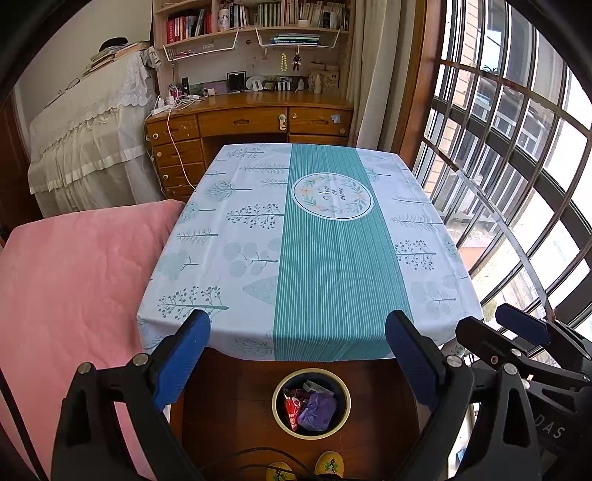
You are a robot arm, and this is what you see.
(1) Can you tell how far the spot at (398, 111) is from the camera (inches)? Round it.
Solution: 32 inches
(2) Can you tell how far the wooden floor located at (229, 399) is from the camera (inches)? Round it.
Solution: 30 inches
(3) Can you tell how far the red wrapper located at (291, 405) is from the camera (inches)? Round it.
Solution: 23 inches
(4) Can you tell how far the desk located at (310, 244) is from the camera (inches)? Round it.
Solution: 17 inches
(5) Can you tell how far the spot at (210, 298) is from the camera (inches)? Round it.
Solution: 14 inches
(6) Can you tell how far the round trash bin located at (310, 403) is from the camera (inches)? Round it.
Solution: 25 inches
